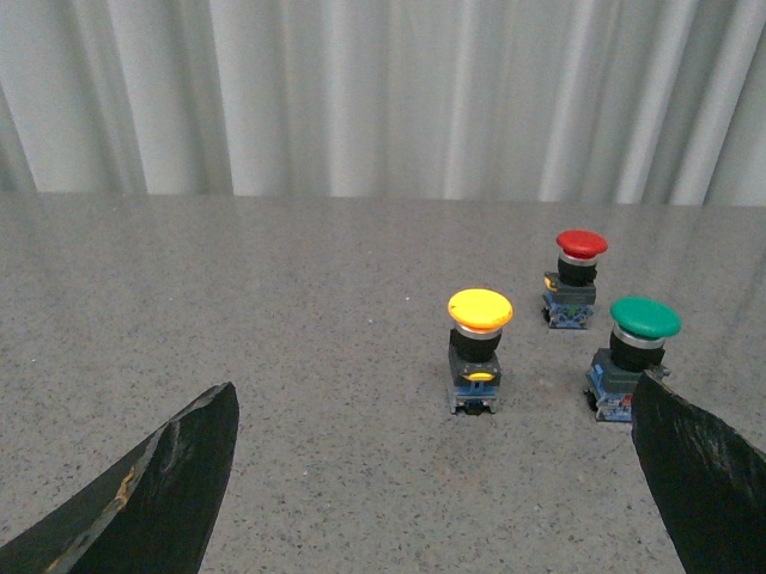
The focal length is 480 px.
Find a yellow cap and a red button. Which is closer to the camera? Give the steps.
Yellow cap: at (480, 310), depth ≈ 28.2 cm
Red button: at (581, 244), depth ≈ 36.4 cm
Compare the depths: 28.2 < 36.4
Answer: yellow cap
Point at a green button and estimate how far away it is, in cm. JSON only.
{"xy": [644, 317], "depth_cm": 26.9}
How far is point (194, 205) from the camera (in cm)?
67.5
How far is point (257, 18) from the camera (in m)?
0.605
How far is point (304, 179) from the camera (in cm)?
71.6
